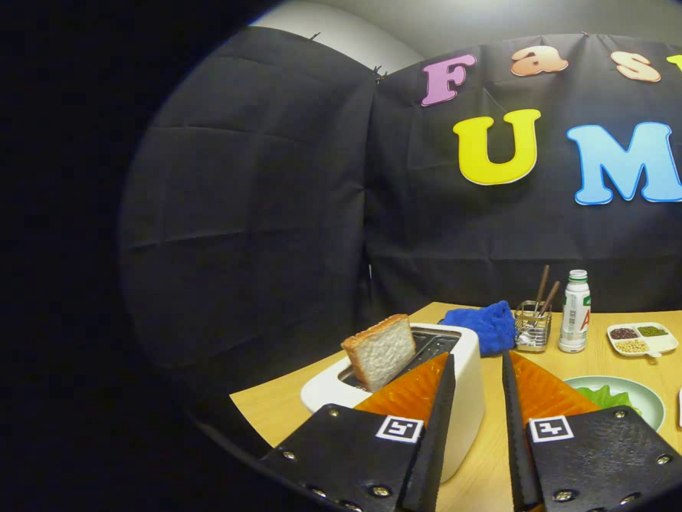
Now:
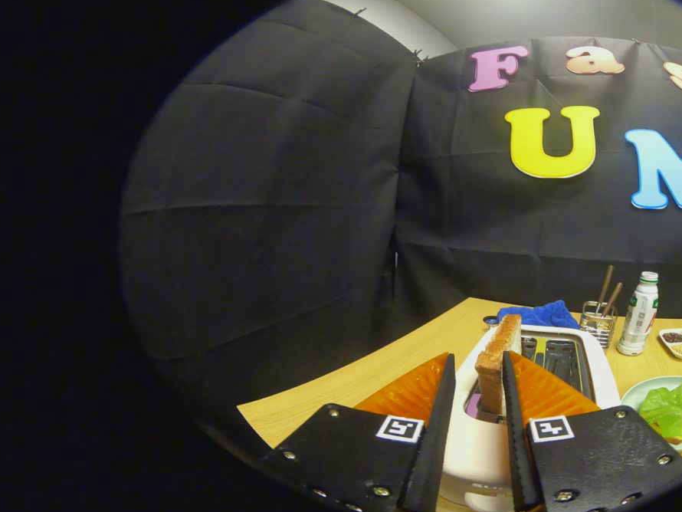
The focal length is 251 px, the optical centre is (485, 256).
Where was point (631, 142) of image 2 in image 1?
[573, 139]
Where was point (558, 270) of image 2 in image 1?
[509, 272]
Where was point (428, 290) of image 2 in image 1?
[398, 297]
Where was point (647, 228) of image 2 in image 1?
[593, 223]
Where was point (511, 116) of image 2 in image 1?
[458, 128]
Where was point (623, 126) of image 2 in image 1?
[566, 124]
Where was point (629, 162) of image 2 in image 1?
[572, 159]
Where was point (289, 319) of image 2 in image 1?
[277, 328]
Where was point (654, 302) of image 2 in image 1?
[584, 300]
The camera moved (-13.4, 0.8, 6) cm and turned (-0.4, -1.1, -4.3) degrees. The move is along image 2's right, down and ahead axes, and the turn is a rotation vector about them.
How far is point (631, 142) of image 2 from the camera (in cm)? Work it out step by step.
Same point in image 1: (573, 139)
Lens distortion: too large to triangulate
Estimated depth ≈ 61.6 cm
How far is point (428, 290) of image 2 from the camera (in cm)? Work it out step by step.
Same point in image 1: (398, 297)
Lens distortion: too large to triangulate
Estimated depth ≈ 94.6 cm
